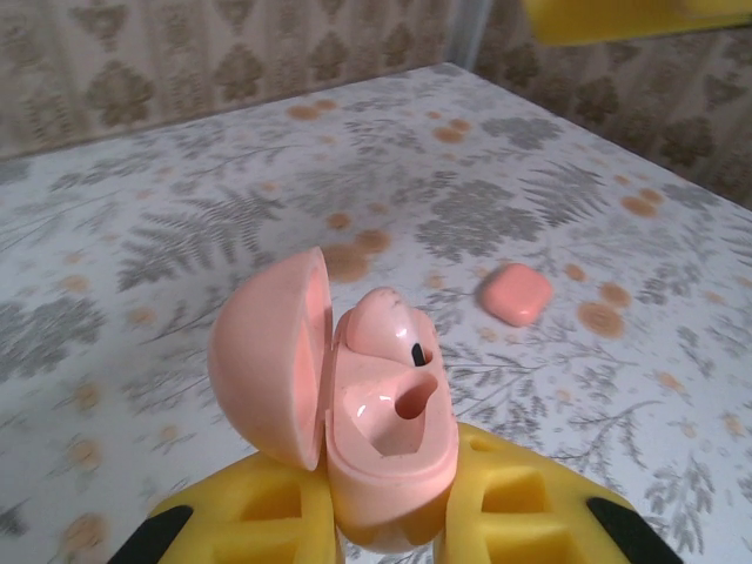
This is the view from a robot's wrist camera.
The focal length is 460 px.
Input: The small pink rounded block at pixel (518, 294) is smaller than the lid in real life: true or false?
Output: false
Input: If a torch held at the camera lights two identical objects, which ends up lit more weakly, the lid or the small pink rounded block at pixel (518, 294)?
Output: the small pink rounded block
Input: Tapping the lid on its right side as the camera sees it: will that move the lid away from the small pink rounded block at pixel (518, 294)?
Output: yes
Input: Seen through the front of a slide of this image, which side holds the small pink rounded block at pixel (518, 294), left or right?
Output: right
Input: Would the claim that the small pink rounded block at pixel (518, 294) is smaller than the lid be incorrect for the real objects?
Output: yes
